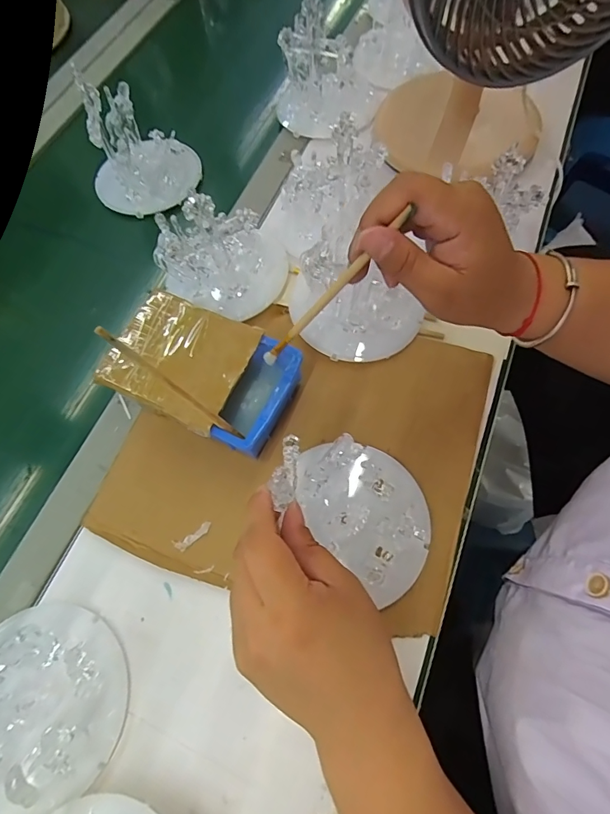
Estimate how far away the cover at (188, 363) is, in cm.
35.9
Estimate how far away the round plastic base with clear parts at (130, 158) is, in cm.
50.3
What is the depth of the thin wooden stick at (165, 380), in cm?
29.8
